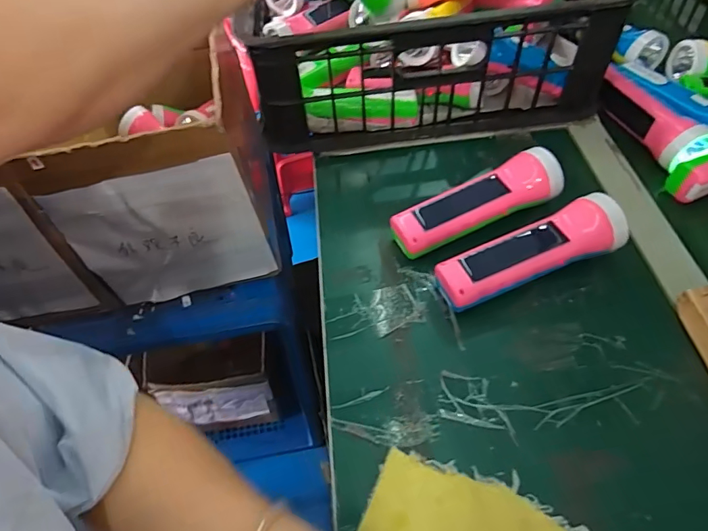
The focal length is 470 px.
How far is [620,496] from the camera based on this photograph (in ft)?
1.03

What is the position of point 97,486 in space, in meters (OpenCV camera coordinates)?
(-0.148, 0.127, 0.270)

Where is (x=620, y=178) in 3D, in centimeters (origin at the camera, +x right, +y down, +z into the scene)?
(28.2, -9.3, 49.3)

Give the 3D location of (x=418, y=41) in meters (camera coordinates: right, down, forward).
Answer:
(0.062, -0.216, 0.448)

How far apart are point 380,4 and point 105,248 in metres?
0.41

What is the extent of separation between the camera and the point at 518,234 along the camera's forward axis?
407 mm

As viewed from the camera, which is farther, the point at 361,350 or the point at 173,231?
the point at 173,231

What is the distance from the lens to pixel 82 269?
1.855 ft

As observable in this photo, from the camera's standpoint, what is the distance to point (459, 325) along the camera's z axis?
1.300 feet

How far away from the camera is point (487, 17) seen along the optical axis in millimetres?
429

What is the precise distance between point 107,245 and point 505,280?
1.454ft

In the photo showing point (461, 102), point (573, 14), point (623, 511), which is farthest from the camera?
point (461, 102)

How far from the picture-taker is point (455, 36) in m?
0.44

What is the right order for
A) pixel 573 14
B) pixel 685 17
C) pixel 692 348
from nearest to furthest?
pixel 692 348 < pixel 573 14 < pixel 685 17

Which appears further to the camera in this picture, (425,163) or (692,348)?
(425,163)

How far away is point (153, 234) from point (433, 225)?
327 millimetres

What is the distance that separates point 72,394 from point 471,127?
0.46m

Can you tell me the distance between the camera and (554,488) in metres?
0.32

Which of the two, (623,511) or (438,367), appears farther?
(438,367)

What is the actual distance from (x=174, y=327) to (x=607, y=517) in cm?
52.8

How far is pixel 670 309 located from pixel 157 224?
1.687 ft

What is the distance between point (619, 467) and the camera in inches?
12.77

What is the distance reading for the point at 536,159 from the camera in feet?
1.45
